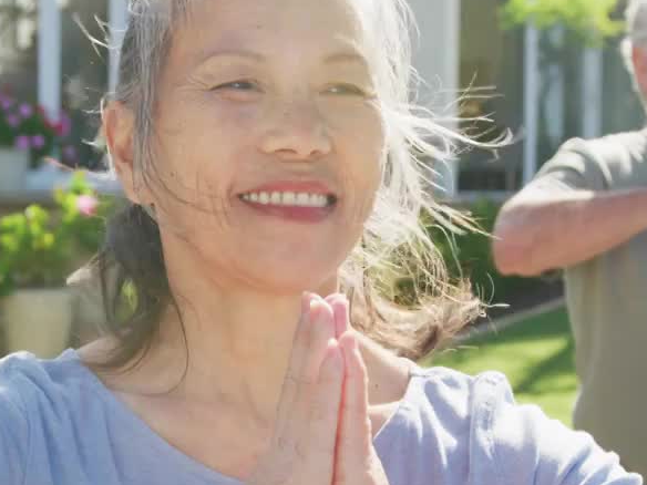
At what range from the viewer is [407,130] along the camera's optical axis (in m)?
1.65

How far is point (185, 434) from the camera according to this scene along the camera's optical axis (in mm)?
1491

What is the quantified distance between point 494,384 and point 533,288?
8529 millimetres

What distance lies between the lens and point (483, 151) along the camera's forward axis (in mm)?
12615

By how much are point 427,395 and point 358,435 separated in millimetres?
331

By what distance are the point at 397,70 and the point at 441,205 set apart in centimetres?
28

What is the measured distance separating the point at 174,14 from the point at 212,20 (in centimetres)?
5

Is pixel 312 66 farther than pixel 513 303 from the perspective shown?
No

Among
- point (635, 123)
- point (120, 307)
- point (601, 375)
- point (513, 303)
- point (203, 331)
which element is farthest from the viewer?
point (635, 123)

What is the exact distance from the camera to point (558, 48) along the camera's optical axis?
13.1 meters

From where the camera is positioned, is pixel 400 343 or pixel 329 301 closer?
pixel 329 301

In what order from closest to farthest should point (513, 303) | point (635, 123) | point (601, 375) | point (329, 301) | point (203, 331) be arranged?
point (329, 301)
point (203, 331)
point (601, 375)
point (513, 303)
point (635, 123)

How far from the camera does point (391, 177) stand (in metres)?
1.75

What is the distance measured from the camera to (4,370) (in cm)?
148

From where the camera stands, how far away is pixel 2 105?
32.6 feet

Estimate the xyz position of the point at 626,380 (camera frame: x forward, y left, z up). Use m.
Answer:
(3.03, -0.59, -0.27)

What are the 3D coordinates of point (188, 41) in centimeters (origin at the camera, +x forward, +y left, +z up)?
(149, 13, 19)

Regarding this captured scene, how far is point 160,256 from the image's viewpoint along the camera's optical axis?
1667 mm

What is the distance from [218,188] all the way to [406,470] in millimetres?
320

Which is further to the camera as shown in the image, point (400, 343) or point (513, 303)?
point (513, 303)

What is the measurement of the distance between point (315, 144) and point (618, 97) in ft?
39.4

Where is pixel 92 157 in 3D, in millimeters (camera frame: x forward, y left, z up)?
(10548, 1560, 572)

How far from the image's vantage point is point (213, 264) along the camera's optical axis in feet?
5.02
